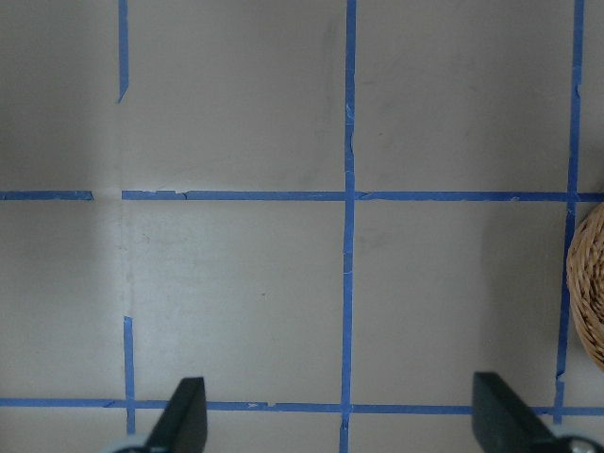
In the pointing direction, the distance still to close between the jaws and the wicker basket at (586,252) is 24.6 cm.
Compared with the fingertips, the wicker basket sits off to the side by 24.6 cm to the right.
